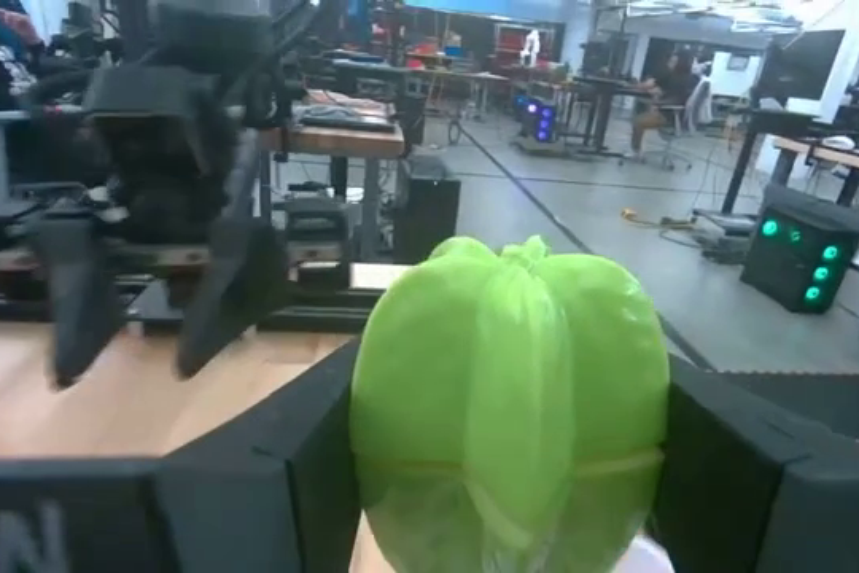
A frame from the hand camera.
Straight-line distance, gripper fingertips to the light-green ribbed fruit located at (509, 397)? around 36 millimeters
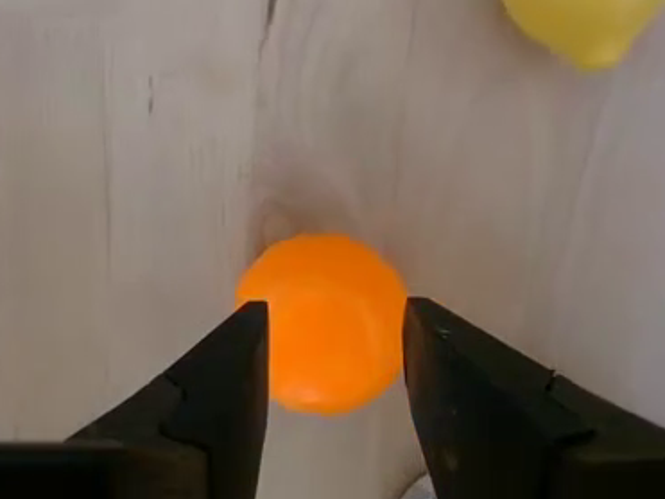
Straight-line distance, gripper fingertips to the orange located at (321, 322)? around 42 millimeters
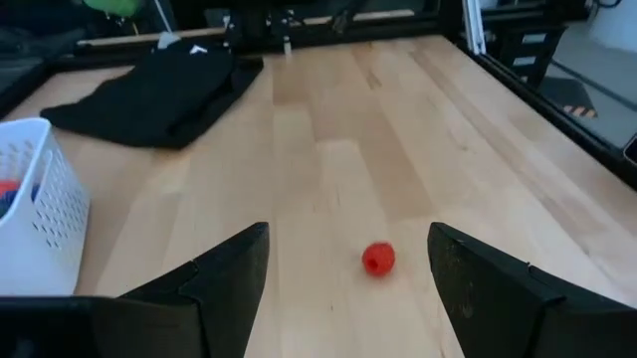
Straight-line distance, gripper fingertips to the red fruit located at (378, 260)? around 131 millimeters
